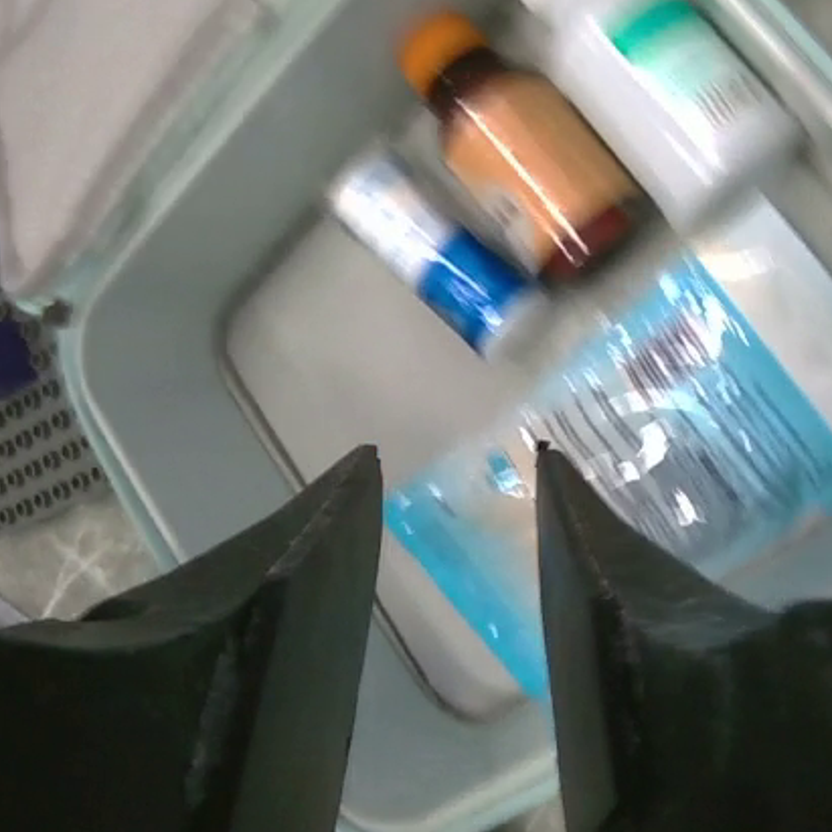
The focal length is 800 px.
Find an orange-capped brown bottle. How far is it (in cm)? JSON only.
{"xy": [557, 197], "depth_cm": 24.0}
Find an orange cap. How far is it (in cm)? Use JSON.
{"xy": [444, 37], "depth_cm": 26.2}
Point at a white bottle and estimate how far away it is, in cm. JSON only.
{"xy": [693, 122], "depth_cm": 21.9}
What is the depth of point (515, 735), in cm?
26.7
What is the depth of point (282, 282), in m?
0.340
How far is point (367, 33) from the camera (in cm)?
25.3
